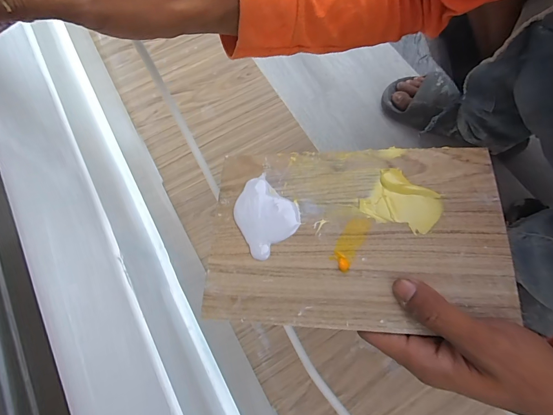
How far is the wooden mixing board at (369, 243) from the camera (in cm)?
26.3
